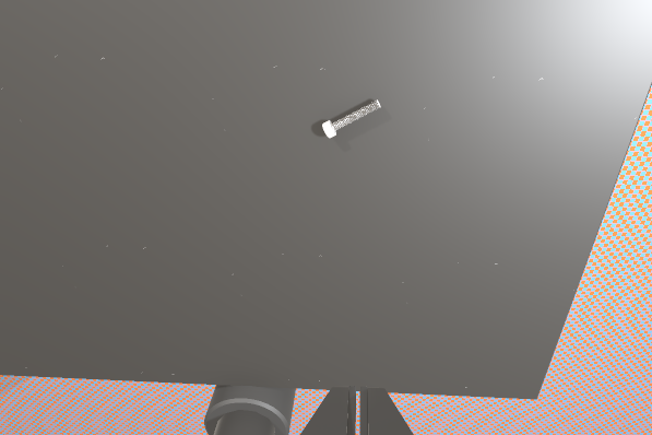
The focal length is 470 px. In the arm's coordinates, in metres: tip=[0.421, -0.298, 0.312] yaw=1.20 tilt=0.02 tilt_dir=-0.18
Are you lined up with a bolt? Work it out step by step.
Bolt: pixel (347, 119)
Going straight down, the gripper lands at: (360, 118)
Error right in the picture ≈ -0.009 m
Error up in the picture ≈ 0.002 m
Picture right, in the arm's axes = (cos(yaw), sin(yaw)) = (cos(1.20), sin(1.20)) = (0.362, 0.932)
Picture up, in the arm's axes = (-sin(yaw), cos(yaw)) = (-0.932, 0.362)
Move = error right × picture right + error up × picture up = -0.009 × (0.362, 0.932) + 0.002 × (-0.932, 0.362) = (-0.005, -0.008) m
Goal = tip + move = (0.421, -0.298) + (-0.005, -0.008) = (0.416, -0.306) m
Length of the move = √((-0.005)² + (-0.008)²) = 0.009 m
Lined up (within 0.02 m)? 0.009 < 0.02, so yes
